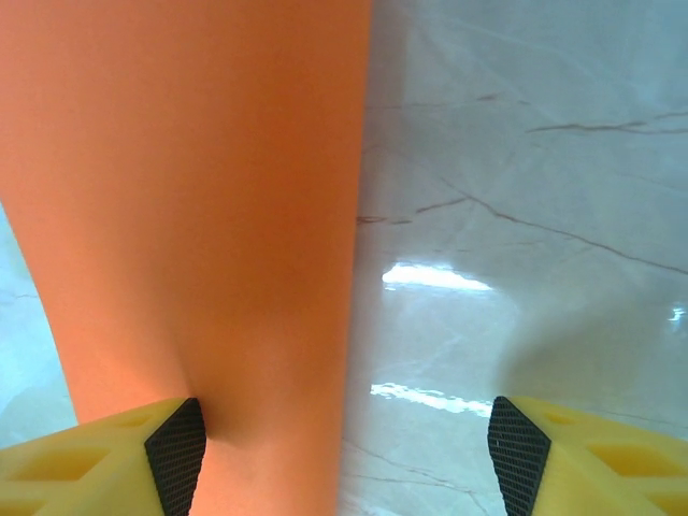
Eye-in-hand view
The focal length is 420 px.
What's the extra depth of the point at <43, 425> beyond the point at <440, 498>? 7.6 centimeters
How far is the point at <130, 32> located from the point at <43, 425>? 20.3 centimeters
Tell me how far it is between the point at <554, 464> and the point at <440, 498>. 6.9 centimeters
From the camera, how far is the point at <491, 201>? 7.6 centimeters
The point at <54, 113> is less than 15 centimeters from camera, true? Yep
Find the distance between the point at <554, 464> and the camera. 6.6 centimeters
